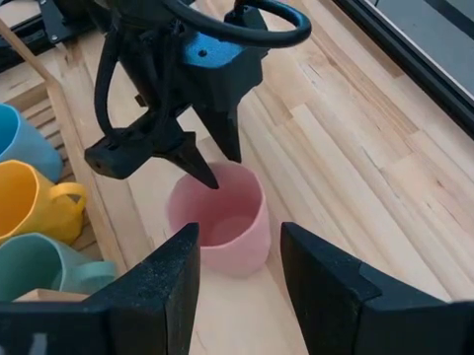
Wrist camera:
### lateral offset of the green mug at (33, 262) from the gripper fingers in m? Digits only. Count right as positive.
-0.192

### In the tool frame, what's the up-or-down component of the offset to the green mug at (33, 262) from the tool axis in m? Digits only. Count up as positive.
-0.134

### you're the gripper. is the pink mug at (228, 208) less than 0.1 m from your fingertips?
no

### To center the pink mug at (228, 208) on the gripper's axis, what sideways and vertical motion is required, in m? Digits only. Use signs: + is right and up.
(0.004, -0.099)

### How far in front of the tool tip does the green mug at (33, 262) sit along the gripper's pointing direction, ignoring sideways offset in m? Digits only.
0.173

